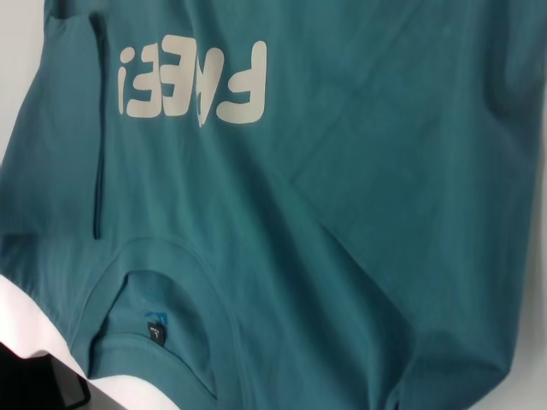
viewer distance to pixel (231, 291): 0.299m.
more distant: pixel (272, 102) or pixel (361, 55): Pixel (272, 102).
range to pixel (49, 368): 0.788m.
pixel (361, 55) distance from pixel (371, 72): 0.011m.
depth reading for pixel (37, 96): 0.478m.
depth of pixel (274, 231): 0.277m.
